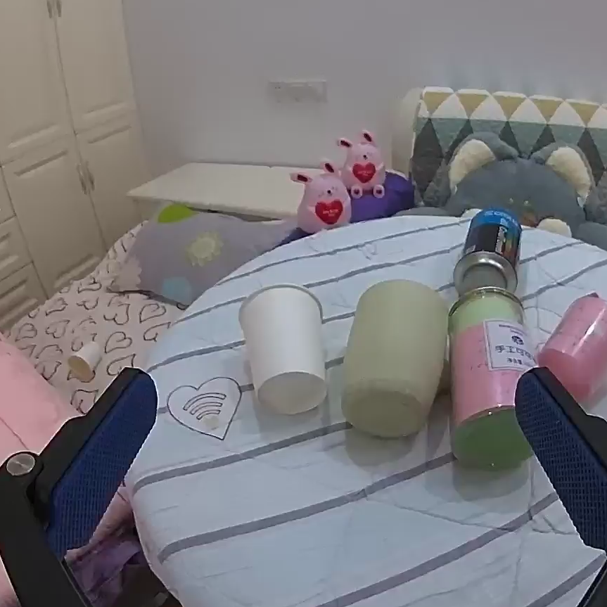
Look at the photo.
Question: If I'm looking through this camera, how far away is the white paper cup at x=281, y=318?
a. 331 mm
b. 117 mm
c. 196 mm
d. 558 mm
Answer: a.

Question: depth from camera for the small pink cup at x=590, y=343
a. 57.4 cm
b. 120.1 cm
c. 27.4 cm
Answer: c.

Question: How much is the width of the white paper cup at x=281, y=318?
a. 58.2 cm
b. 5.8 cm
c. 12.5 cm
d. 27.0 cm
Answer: b.

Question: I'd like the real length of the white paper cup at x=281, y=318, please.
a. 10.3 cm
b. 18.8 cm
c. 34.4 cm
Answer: a.

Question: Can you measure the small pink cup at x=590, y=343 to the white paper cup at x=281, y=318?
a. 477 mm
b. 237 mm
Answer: b.

